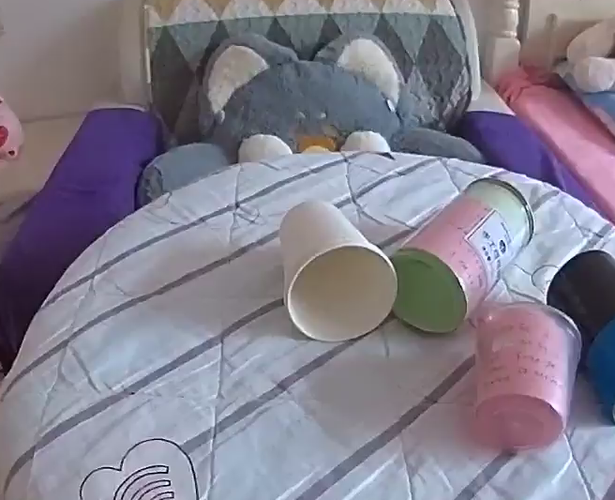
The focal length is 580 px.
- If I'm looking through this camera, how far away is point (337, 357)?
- I'd say 14.6 inches.
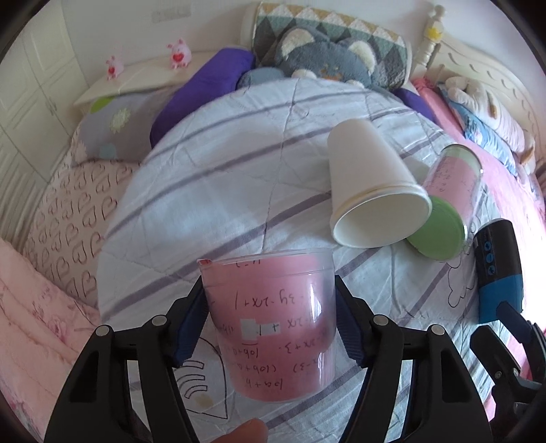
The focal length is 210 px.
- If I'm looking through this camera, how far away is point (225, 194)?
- I'd say 6.6 inches.
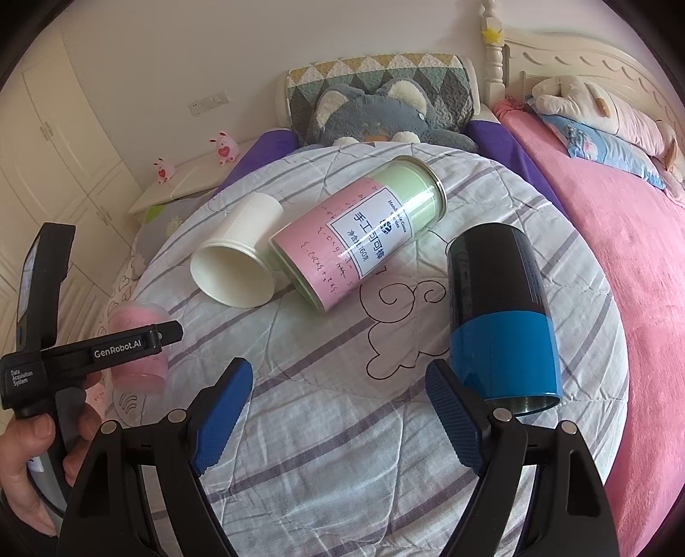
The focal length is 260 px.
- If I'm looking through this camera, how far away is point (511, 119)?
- I'd say 25.2 inches.
